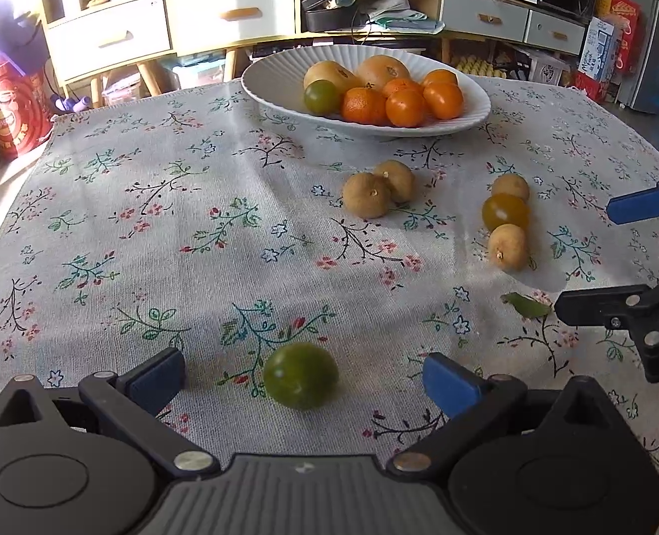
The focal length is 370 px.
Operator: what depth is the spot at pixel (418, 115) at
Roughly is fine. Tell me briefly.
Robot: Close to 0.24 metres.
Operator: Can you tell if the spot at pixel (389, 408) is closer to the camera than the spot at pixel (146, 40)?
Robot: yes
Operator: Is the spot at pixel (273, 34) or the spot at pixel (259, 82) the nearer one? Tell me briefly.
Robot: The spot at pixel (259, 82) is the nearer one.
